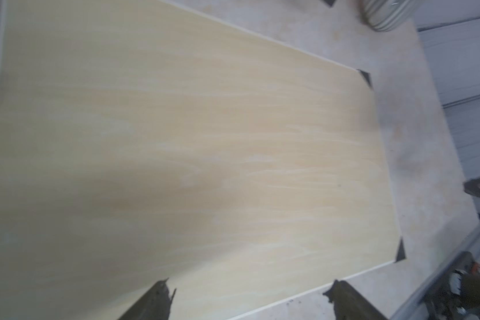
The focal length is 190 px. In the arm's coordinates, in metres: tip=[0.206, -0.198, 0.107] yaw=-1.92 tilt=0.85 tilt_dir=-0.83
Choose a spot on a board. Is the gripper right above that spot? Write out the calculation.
Board: pixel (186, 153)
Going straight down, the gripper lands at: (199, 262)
Error right in the image ≈ -0.019 m
Error up in the image ≈ 0.093 m
Image right, in the arm's axes = (cos(yaw), sin(yaw)) = (cos(-1.92), sin(-1.92)) = (-0.342, -0.940)
Image up, in the arm's axes = (-sin(yaw), cos(yaw)) = (0.940, -0.342)
Move = error right · image right + error up · image up = -0.019 · (-0.342, -0.940) + 0.093 · (0.940, -0.342) = (0.094, -0.014) m
Goal = tip + move = (0.206, -0.198) + (0.094, -0.014) = (0.300, -0.212) m
Distance to move = √(0.094² + (-0.014)²) = 0.095 m
Lined up (within 0.02 m)? 0.095 ≥ 0.02, so no
